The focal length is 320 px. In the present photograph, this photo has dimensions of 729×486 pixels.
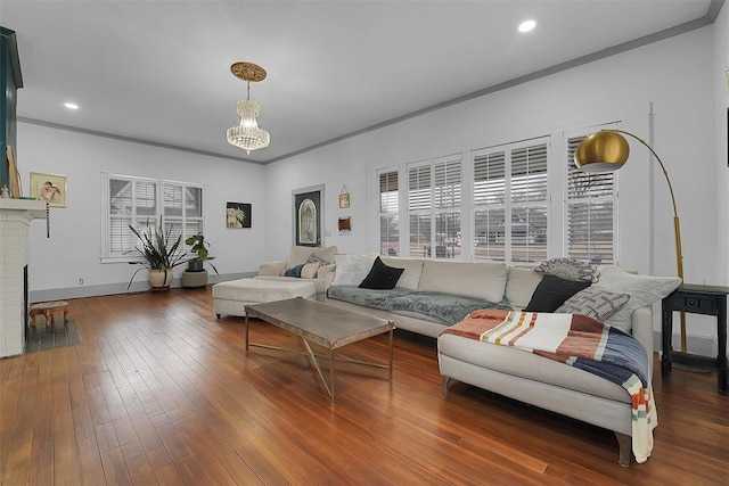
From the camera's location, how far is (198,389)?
2.36m

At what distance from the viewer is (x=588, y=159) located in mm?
2379

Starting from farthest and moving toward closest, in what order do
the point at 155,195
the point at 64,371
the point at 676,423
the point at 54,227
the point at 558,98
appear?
the point at 155,195, the point at 54,227, the point at 558,98, the point at 64,371, the point at 676,423

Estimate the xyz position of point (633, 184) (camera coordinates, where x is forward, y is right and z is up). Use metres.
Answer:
(3.15, 2.65, 0.57)

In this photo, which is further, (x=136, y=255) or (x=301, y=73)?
(x=136, y=255)

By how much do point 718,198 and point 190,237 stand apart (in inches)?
317

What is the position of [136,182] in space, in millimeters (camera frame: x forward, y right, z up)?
(6328, -4512, 1193)

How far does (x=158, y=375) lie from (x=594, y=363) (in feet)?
10.0

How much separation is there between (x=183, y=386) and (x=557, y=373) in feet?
8.30

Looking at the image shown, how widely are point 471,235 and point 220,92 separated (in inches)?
151

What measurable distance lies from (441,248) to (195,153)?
580cm

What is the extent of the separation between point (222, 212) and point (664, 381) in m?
7.77

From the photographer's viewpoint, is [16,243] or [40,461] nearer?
[40,461]

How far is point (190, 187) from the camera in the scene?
277 inches

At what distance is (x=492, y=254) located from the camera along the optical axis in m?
4.12

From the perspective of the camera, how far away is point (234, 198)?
7.69 meters

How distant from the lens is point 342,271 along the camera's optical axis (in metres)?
4.45

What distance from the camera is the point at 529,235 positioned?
383cm

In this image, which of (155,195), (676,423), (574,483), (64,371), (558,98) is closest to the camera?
(574,483)

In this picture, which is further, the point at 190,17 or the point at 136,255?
the point at 136,255

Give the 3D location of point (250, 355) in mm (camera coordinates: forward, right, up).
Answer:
(3031, -1083, -1067)

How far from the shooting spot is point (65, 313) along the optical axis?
403 centimetres

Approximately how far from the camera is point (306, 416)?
6.64 ft
